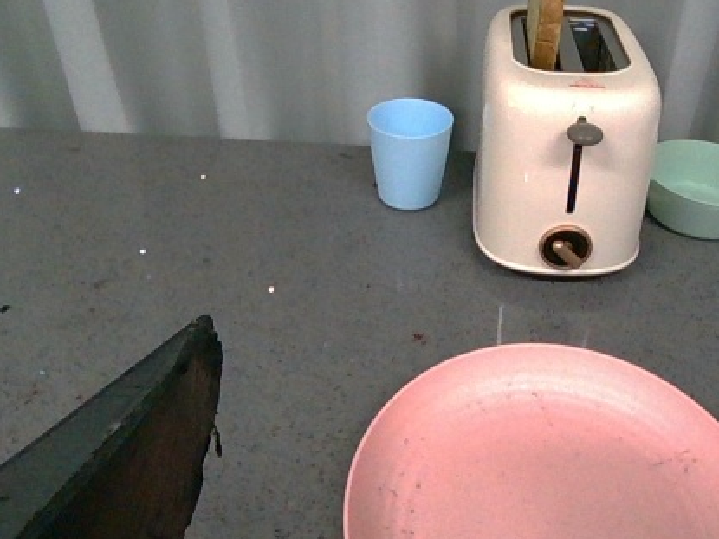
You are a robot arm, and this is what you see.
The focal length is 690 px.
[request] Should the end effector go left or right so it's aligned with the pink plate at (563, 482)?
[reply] Right
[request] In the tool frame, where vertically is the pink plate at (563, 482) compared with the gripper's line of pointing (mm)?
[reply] Down by 276 millimeters
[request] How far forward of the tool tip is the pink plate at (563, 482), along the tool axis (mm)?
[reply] ~187 millimeters
